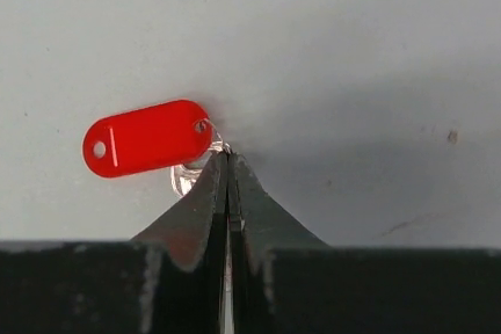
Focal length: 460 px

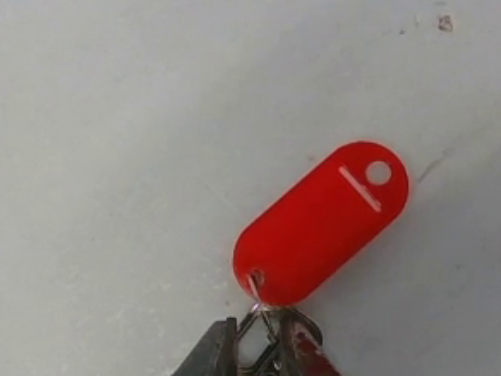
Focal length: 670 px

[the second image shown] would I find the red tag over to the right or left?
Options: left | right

right

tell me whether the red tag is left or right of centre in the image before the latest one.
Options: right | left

left

